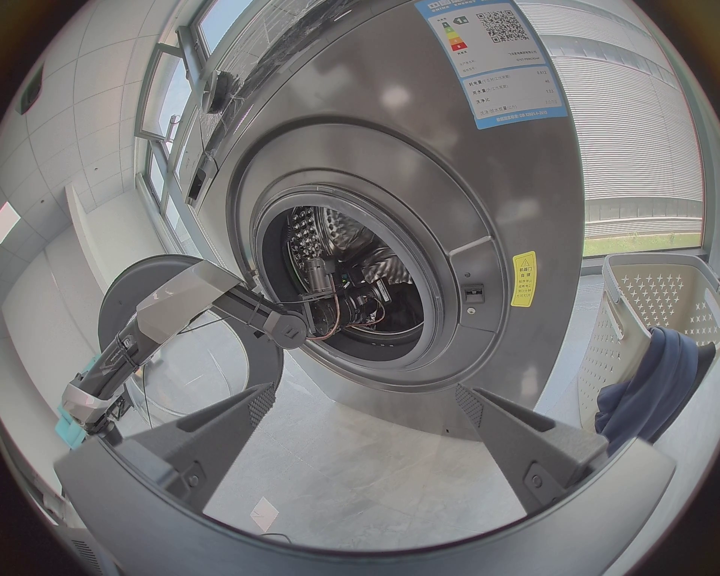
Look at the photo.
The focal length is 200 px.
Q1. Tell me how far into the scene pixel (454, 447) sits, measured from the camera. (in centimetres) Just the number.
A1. 37.9

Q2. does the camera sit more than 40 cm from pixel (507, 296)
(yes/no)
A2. No

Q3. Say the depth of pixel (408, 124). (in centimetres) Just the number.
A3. 11.3

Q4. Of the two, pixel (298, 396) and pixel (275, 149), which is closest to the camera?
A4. pixel (275, 149)

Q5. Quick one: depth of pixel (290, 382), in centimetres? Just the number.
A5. 82.4

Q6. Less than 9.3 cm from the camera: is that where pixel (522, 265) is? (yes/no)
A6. No

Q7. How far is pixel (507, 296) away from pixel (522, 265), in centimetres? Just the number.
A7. 3.4

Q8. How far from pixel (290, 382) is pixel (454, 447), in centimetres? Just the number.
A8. 72.1

